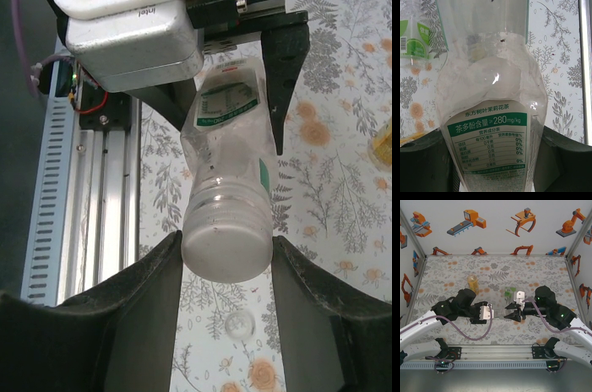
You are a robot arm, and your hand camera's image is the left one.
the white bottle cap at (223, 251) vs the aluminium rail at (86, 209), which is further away the aluminium rail
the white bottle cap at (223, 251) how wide approximately 1.4 inches
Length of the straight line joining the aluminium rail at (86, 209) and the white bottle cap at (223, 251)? approximately 13.5 inches
